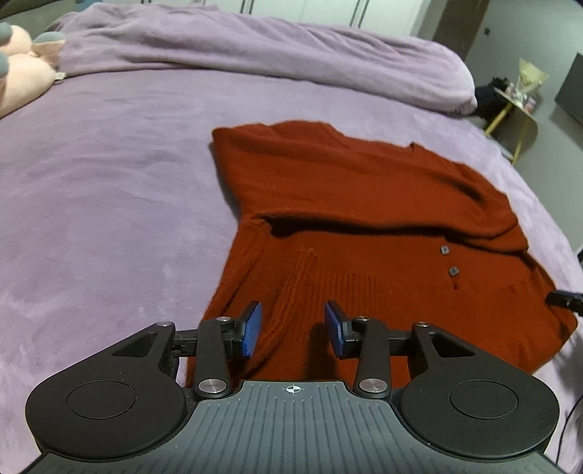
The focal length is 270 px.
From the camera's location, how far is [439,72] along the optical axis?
655 mm

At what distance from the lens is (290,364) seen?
5.73 inches

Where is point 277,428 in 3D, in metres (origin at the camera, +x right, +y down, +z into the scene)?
(-0.003, 0.039, 0.048)

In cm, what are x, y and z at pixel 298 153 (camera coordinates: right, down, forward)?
(0.7, -9.8, 29.5)

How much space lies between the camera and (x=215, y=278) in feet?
0.625

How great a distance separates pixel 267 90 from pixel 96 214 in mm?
419

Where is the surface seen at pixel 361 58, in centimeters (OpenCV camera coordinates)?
(20.8, -54.6, 66.4)

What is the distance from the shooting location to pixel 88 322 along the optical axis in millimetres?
142

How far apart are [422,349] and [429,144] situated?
53.4 centimetres

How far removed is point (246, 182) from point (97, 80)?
534 mm

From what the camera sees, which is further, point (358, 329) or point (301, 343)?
point (301, 343)

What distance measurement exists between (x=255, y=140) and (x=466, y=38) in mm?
3374

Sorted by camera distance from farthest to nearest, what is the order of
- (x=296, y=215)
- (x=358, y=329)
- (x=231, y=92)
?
1. (x=231, y=92)
2. (x=296, y=215)
3. (x=358, y=329)

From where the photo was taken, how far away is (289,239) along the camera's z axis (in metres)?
0.223

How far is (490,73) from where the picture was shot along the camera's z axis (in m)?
1.738

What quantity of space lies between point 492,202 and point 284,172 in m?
0.336

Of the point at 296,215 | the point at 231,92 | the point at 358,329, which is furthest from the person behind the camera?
the point at 231,92

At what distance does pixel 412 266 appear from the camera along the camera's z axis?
23.4 centimetres

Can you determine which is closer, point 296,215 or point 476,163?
point 296,215

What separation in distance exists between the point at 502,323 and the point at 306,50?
2.251 feet

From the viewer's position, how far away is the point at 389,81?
59.9cm

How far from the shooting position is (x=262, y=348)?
0.145 meters

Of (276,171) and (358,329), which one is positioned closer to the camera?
(358,329)
